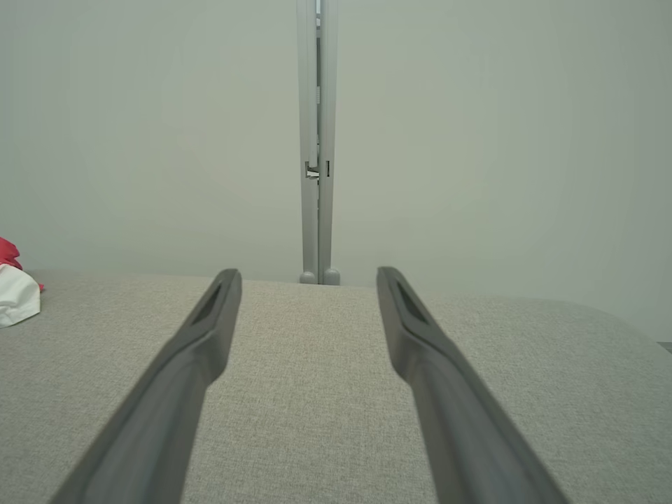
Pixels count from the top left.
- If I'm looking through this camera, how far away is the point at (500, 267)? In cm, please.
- 80.7 cm
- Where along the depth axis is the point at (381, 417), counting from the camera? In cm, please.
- 27.3 cm
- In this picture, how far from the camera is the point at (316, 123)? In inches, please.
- 27.3 in
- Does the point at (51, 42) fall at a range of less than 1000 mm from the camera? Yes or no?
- yes
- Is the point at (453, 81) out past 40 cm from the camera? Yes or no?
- yes
